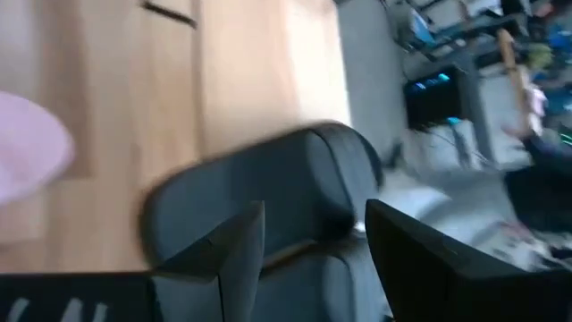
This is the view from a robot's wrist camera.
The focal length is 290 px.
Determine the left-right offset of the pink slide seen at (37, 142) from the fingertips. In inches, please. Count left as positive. 9.0
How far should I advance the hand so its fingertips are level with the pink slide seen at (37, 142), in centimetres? 13.7
